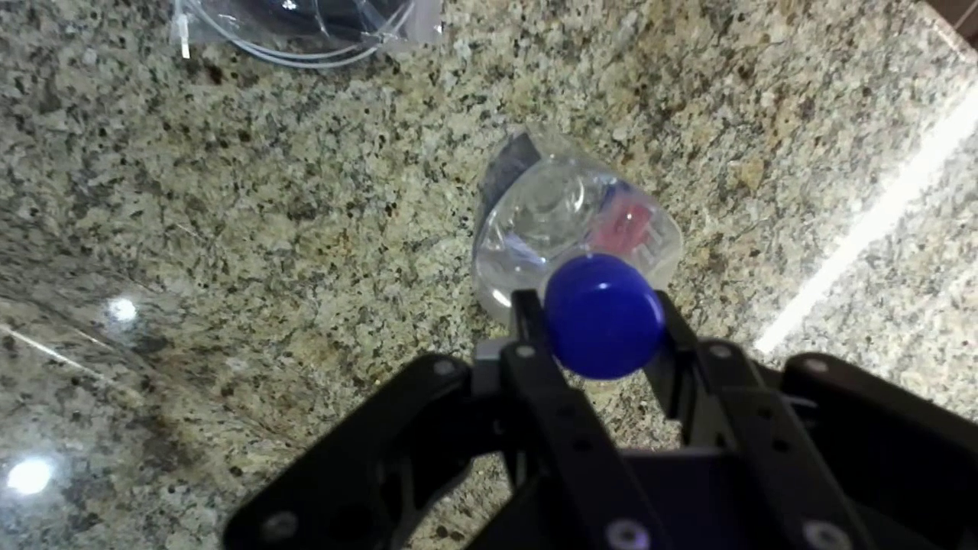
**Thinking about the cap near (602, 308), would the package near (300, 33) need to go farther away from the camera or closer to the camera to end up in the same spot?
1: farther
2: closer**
2

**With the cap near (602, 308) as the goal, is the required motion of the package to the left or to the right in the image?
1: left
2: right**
2

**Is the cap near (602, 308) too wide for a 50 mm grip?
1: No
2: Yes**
1

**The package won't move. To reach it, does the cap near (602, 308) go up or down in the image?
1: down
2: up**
2

